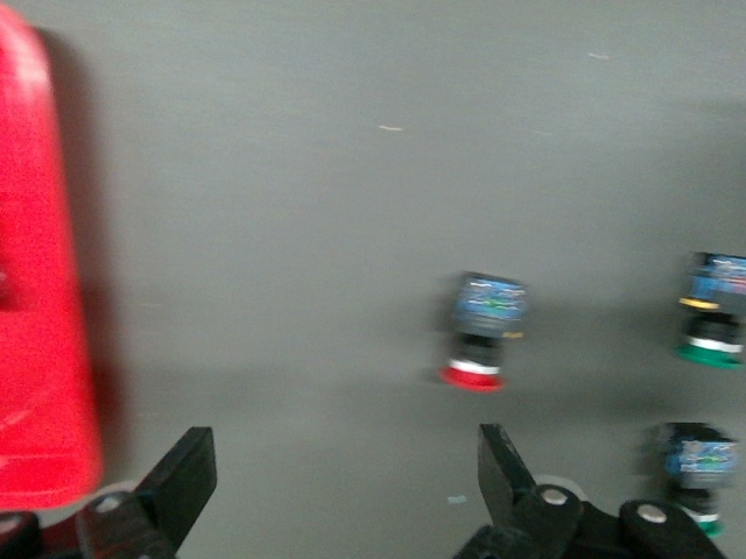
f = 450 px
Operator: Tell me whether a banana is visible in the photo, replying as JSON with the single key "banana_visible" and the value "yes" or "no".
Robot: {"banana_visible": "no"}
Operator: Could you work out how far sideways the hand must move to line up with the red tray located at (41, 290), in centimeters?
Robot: Left 23 centimeters.
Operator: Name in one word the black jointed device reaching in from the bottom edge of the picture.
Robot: Gripper
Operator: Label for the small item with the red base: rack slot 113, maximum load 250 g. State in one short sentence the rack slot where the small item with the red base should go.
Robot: It should go in rack slot 113.
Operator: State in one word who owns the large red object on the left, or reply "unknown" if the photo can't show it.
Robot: Unknown
